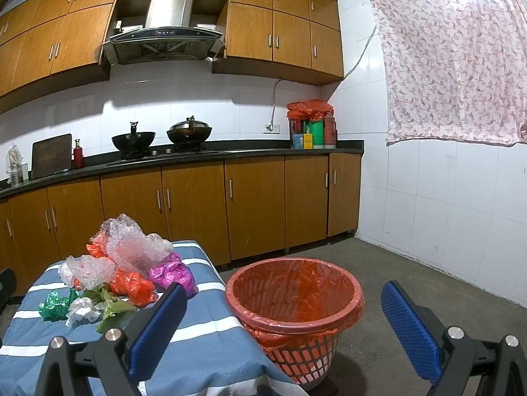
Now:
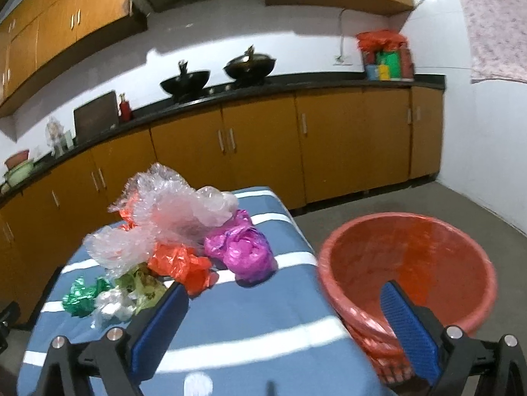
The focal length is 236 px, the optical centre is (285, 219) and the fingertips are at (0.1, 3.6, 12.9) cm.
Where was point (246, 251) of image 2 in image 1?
[177, 278]
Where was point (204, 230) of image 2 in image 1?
[149, 265]
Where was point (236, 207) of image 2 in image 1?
[171, 250]
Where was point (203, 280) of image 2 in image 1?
[148, 296]
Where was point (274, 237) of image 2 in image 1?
[198, 273]
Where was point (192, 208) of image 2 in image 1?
[143, 247]
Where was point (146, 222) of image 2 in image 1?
[112, 252]
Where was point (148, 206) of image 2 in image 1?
[115, 242]
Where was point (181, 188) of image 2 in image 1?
[137, 233]
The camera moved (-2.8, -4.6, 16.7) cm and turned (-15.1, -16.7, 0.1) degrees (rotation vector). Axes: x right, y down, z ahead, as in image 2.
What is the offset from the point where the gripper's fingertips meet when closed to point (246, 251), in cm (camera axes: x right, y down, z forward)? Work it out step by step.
Match in image 1: (177, 278)
Lens distortion: too large to triangulate
Depth ~ 29.7 cm
Right of the camera ~ -5.0 cm
Down from the camera ~ 4.2 cm
Offset = (right, down, depth) - fingertips = (-5.0, 4.2, 29.7) - (0.1, 3.6, 12.9) = (-5.1, 0.6, 16.8) cm
Would the fingertips close on that exact spot? no
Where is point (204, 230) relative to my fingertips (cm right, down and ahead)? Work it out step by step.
Match in image 1: (149, 265)
Lens distortion: too large to triangulate
Depth ~ 32.8 cm
Right of the camera ~ -11.7 cm
Down from the camera ~ 1.6 cm
Offset = (right, down, depth) - fingertips = (-11.7, 1.6, 32.8) - (0.1, 3.6, 12.9) = (-11.8, -2.0, 19.9) cm
Would the fingertips close on that exact spot? no
